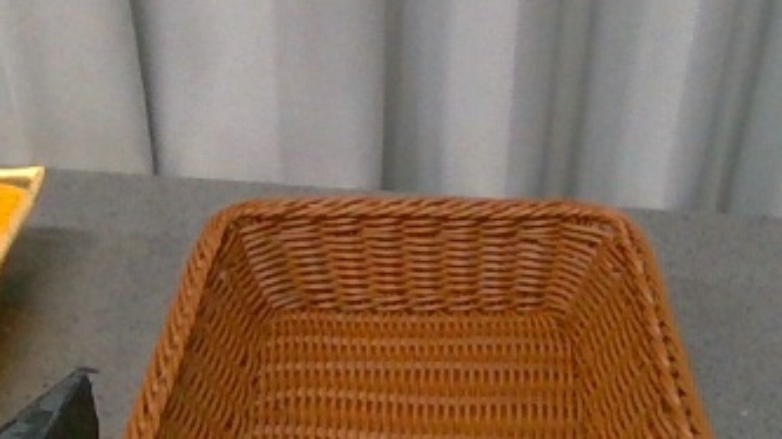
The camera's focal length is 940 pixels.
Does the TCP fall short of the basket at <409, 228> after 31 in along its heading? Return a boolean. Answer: false
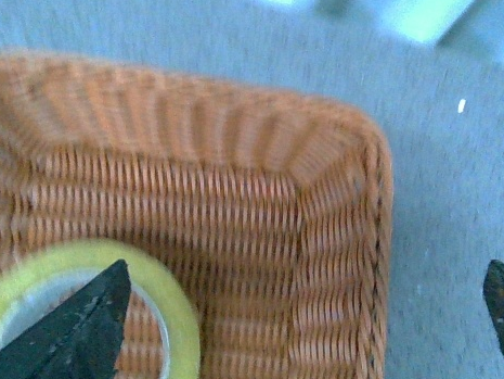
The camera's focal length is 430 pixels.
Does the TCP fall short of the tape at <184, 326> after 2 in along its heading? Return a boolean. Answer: true
